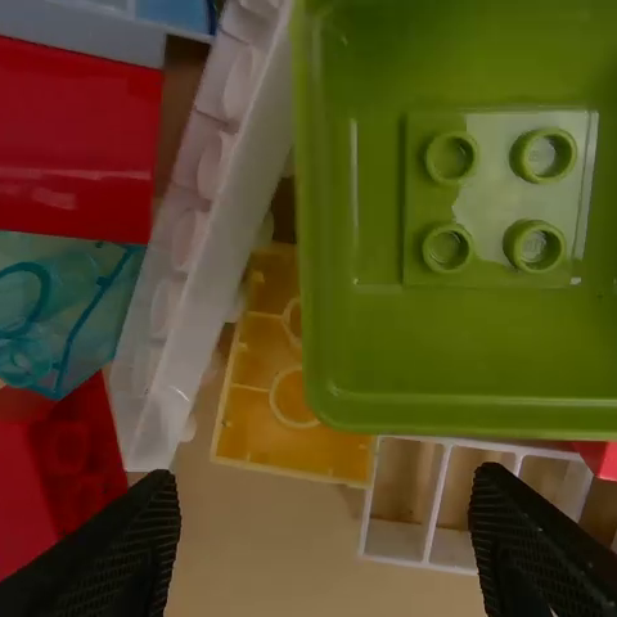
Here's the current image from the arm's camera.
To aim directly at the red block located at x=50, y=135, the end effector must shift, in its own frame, up.
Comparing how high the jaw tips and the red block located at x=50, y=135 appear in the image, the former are lower.
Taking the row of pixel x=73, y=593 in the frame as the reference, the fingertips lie above it.
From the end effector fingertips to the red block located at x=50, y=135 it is 8.3 cm.
